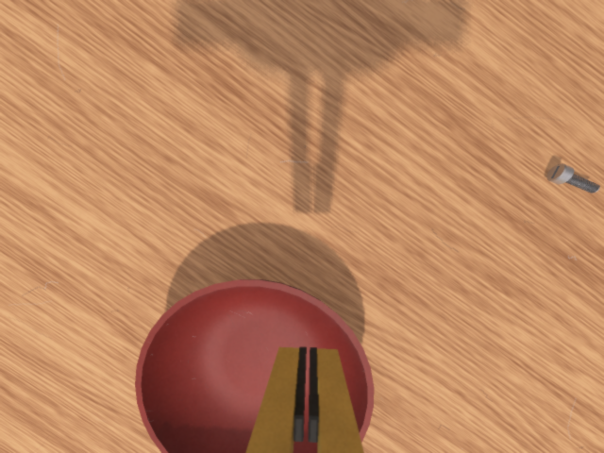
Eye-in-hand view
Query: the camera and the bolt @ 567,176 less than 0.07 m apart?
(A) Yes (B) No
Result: (B) No
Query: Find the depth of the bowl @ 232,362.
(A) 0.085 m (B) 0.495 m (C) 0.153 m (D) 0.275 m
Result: (C) 0.153 m
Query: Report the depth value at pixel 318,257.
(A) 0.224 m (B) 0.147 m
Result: (B) 0.147 m
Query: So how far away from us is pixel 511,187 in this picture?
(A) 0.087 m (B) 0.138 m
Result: (B) 0.138 m
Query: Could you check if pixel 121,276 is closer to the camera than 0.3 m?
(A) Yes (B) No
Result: (A) Yes
